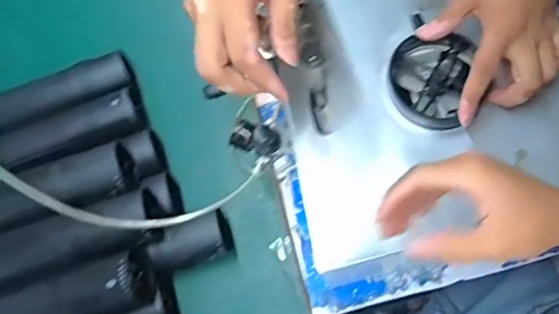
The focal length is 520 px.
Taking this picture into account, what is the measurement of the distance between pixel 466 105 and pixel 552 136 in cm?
9.8

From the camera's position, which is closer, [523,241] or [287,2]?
[523,241]

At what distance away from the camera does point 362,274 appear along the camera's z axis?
60.8 cm

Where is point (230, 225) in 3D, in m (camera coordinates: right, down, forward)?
(-0.051, 0.076, 0.630)

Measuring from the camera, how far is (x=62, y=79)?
683 mm

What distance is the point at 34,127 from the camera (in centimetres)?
65.8

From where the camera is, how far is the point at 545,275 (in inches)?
23.27

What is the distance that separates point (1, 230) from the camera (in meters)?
0.59

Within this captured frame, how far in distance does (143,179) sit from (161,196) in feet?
0.09

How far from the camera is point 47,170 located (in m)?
0.58

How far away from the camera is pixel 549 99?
1.553 feet

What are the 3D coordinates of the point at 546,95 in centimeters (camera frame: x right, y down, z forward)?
(26.2, -5.9, 47.5)

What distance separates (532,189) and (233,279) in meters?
0.36

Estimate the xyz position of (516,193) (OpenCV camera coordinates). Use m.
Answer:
(0.167, 0.027, 0.350)

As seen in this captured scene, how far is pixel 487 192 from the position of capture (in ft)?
1.14

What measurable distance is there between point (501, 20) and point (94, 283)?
45.7 cm

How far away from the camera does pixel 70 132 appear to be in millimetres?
635

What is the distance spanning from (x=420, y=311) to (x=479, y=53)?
0.35m

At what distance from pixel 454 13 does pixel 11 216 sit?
48.8 centimetres

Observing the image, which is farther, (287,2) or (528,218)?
(287,2)
